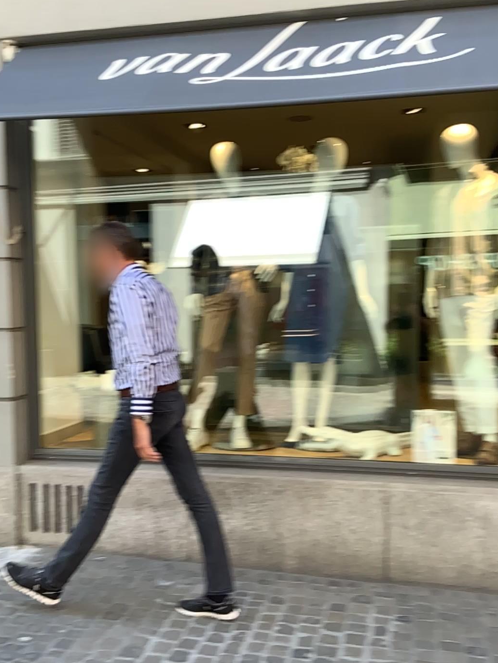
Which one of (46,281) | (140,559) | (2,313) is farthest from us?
(46,281)

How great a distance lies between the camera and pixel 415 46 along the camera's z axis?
12.1 feet

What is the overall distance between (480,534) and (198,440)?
1734 mm

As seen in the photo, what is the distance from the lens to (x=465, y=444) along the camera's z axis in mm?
4439

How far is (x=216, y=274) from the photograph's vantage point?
480 cm

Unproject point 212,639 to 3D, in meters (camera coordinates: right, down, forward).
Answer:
(-0.16, 1.34, 3.32)

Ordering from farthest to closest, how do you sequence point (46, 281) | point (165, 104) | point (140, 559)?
1. point (46, 281)
2. point (140, 559)
3. point (165, 104)

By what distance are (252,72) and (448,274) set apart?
1.66m

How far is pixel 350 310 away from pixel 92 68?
202 cm

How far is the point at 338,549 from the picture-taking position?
161 inches

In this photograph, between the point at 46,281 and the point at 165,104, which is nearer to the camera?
the point at 165,104

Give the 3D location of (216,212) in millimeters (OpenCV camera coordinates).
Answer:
(-209, -753, 4931)

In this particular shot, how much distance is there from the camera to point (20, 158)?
14.9ft

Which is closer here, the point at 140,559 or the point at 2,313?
the point at 140,559

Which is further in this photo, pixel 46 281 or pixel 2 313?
pixel 46 281

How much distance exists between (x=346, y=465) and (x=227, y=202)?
5.99 ft

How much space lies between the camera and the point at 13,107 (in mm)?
3919

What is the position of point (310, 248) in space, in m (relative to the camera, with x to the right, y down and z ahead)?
(0.37, -0.50, 4.72)

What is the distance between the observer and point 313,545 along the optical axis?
13.5 ft

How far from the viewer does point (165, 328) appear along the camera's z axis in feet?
11.2

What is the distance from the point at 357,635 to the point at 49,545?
1.91m

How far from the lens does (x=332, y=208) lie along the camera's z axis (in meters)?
4.62

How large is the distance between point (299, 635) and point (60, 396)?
2319 mm
